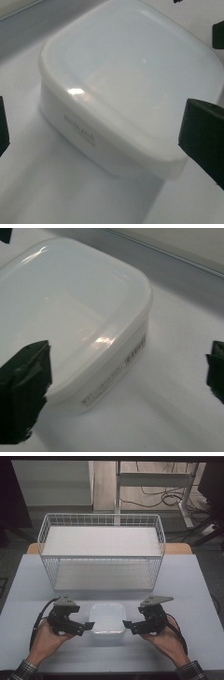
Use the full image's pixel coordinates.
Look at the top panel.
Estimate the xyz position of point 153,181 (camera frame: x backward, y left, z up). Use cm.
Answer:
(-17.7, -3.4, -5.8)

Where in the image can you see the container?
[130,79]

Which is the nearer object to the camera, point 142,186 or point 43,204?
point 43,204

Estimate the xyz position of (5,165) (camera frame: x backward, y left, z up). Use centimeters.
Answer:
(-13.8, 7.7, -3.9)

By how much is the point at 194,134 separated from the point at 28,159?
114 millimetres

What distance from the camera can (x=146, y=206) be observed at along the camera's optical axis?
16.4cm

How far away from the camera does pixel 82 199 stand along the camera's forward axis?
0.487 ft

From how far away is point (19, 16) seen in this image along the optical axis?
0.697 feet

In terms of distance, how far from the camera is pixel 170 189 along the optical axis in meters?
0.178

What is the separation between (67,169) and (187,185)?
0.346 feet

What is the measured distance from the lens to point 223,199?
0.193 metres

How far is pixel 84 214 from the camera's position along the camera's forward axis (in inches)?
5.66

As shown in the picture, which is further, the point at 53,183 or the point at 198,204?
the point at 198,204

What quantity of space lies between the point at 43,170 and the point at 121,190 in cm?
6.4

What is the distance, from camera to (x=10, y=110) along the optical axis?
0.159 m

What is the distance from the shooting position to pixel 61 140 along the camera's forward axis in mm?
163

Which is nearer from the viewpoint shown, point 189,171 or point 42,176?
point 42,176

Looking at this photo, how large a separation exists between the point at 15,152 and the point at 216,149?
0.423ft
